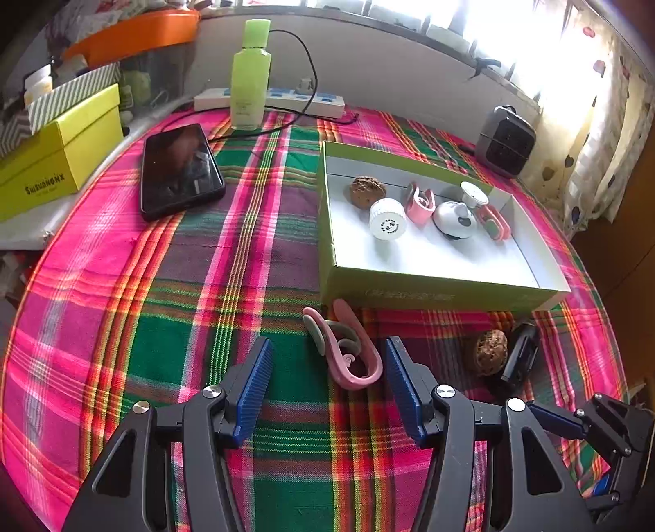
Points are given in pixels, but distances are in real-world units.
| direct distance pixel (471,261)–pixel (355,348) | 14 cm. |
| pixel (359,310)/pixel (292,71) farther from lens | Pixel (292,71). |
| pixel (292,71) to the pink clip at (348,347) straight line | 58 cm. |
